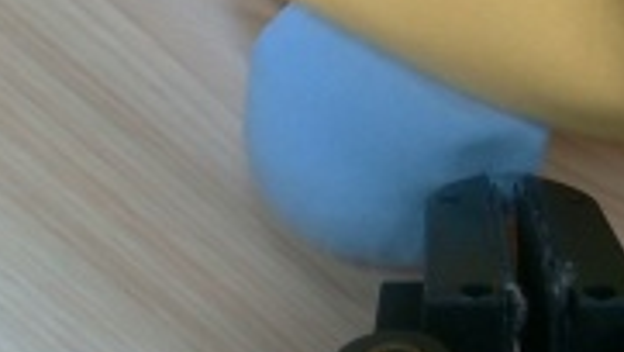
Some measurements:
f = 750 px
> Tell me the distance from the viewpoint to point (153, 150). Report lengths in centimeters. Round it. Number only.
12
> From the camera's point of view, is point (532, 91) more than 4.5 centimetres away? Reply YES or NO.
YES
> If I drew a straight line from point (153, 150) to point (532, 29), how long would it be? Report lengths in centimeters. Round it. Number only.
6
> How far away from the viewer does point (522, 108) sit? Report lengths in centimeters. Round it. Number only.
10
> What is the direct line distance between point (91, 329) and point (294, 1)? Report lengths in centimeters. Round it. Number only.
6
